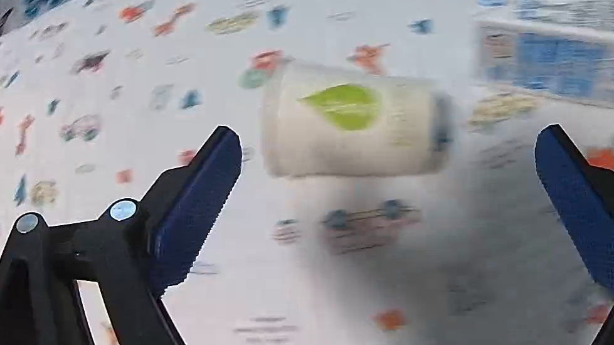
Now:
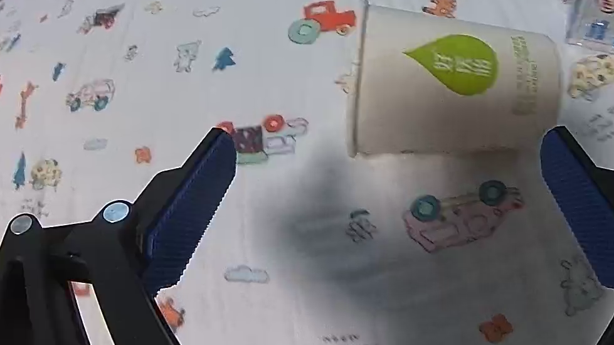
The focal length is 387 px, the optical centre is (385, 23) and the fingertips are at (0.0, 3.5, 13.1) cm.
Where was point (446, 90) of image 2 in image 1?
[335, 129]
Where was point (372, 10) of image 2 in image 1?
[289, 63]
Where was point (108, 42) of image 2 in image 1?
[96, 83]
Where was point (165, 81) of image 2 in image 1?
[144, 117]
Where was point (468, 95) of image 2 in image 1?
[353, 133]
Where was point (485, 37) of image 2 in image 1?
[372, 86]
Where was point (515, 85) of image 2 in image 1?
[392, 124]
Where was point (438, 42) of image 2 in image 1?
[329, 91]
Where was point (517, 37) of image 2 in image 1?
[401, 85]
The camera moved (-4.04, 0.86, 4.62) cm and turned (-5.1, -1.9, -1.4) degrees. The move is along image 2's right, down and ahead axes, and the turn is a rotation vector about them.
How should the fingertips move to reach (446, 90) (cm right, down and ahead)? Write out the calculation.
In image 1: (335, 129)
Lens distortion: small
Corrected for the turn = (335, 129) rotated by (5.1, 1.9, 1.4) degrees = (347, 91)
Disparity in x = 347 − 446 = -99 px
Pixels from centre = 347 − 385 = -38 px
Depth = (focal length × move right − pixels from centre × move ahead) ÷ disparity = (387 × (-4.04) − (-38) × 4.62) ÷ (-99) = (-1563.48 − (-175.56)) ÷ (-99) = -1387.92 ÷ (-99) = 14.0 cm
Right of the camera = (x − centre x) × depth ÷ focal length = (446 − 385) × 14.0 ÷ 387 = 2.2 cm
Down from the camera = (y − centre y) × depth ÷ focal length = (90 − 23) × 14.0 ÷ 387 = 2.4 cm
From the fingertips = (right, down, depth) − fingertips = (2.2, 2.4, 14.0) − (0.0, 3.5, 13.1) = (2.2, -1.1, 0.9) cm
Would the fingertips close on that exact spot? maybe
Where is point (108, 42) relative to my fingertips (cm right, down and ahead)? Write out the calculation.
In image 1: (96, 83)
Lens distortion: too large to triangulate
Estimated depth ≈ 25.7 cm
Right of the camera ≈ -22.7 cm
Down from the camera ≈ 1.5 cm
From the fingertips = (right, down, depth) − fingertips = (-22.7, 1.5, 25.7) − (0.0, 3.5, 13.1) = (-22.7, -2.0, 12.6) cm
Would the fingertips close on that exact spot? no
